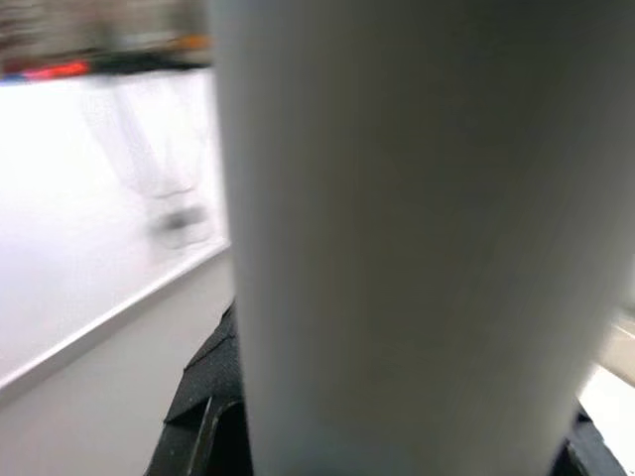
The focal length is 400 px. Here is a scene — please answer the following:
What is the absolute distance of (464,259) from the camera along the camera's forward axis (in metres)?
0.044

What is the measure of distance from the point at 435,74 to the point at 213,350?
0.065 metres

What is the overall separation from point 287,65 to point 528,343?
0.042m

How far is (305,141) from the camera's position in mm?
43

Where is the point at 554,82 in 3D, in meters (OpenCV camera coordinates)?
(0.023, -0.015, 0.039)

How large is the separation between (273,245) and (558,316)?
35 millimetres

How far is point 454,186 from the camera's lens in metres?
0.042

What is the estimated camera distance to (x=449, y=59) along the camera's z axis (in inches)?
1.54

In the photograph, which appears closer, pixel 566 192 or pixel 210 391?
pixel 566 192

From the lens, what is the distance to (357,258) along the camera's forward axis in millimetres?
46

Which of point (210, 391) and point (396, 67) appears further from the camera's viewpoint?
point (210, 391)

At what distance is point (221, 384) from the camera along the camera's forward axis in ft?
0.223

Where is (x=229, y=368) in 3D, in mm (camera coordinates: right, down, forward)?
(-15, 24, 71)

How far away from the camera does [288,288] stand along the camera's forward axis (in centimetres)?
4.9

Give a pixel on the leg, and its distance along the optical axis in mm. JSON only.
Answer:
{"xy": [397, 238], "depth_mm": 45}

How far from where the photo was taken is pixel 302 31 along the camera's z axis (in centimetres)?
3.9

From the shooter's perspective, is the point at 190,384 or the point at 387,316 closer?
the point at 387,316

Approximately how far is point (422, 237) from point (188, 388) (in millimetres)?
52
